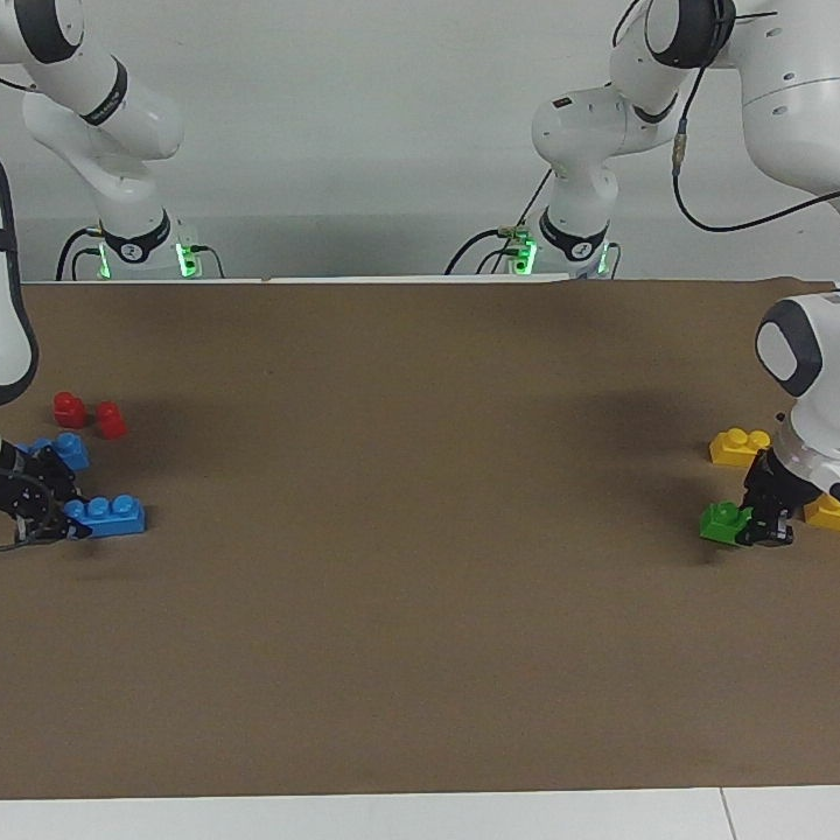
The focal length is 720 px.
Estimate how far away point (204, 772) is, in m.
0.79
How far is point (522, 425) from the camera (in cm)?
107.6
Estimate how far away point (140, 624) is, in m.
0.89
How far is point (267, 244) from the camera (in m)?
1.96
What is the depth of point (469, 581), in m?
0.93
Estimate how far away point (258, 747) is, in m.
0.81
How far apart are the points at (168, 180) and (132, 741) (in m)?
1.39
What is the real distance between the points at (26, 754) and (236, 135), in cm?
137.9
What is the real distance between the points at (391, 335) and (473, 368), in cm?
14.6
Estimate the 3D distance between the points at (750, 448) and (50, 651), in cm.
96.8
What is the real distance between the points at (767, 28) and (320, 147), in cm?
115.1
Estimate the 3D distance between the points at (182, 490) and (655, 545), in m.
0.65
